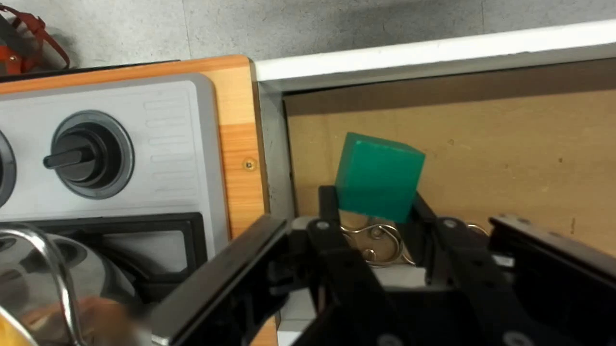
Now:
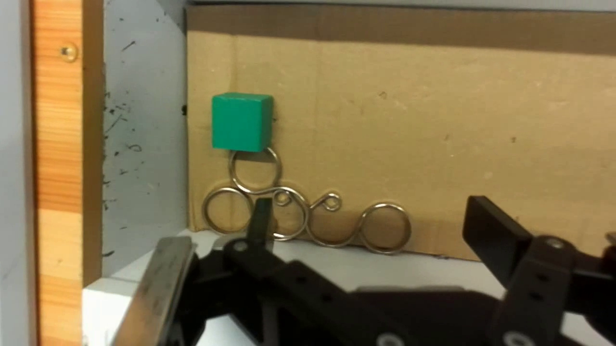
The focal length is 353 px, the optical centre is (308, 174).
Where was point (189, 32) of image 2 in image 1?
[289, 117]
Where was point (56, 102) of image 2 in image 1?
[243, 199]
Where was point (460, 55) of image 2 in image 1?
[508, 103]
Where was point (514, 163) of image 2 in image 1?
[564, 178]
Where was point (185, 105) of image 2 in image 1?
[291, 171]
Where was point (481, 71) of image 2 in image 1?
[526, 113]
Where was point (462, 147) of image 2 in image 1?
[520, 172]
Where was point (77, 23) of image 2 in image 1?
[254, 144]
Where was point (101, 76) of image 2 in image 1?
[266, 174]
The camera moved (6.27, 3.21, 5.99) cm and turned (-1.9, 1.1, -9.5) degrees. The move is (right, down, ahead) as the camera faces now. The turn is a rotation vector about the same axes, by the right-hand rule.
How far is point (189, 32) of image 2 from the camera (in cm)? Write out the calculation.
Match in image 1: (289, 117)
Lens distortion: small
With the camera's turn undone = (289, 117) rotated by (1.9, -1.1, 9.5) degrees = (293, 102)
Parallax in x = 293 - 189 = 104 px
Pixels from centre = 293 - 308 = -15 px
Depth = (focal length * move right - pixels from centre * move ahead) / parallax = (353 * 6.27 - (-15) * 5.99) / 104 = (2213.31 - (-89.85)) / 104 = 2303.16 / 104 = 22.1 cm
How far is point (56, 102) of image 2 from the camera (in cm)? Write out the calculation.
Match in image 1: (243, 199)
Lens distortion: small
With the camera's turn undone = (243, 199) rotated by (1.9, -1.1, 9.5) degrees = (234, 176)
Parallax in x = 234 - 56 = 178 px
Pixels from centre = 234 - 308 = -74 px
Depth = (focal length * move right - pixels from centre * move ahead) / parallax = (353 * 6.27 - (-74) * 5.99) / 178 = (2213.31 - (-443.26)) / 178 = 2656.57 / 178 = 14.9 cm
